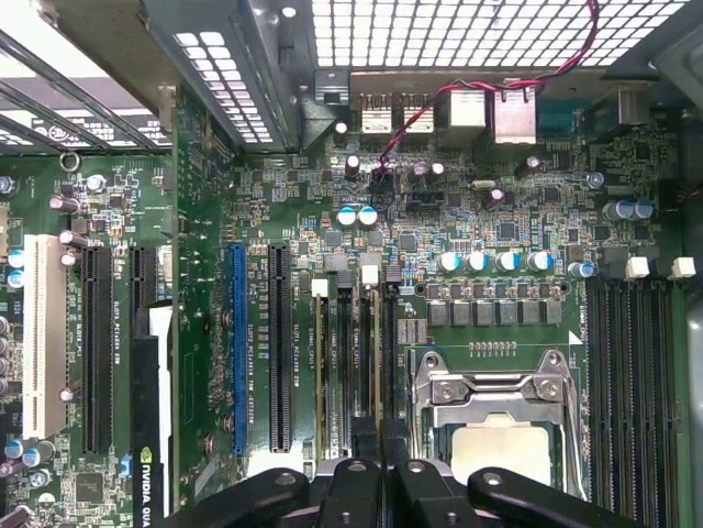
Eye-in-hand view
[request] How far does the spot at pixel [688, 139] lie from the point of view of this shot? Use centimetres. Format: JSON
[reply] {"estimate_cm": 19.7}
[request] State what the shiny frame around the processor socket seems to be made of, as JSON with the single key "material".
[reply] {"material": "metal"}
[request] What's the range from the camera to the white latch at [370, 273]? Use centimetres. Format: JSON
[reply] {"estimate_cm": 17.9}
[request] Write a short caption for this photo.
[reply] Robot gripper above a computer motherboard
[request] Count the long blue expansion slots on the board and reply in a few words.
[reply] One blue slot
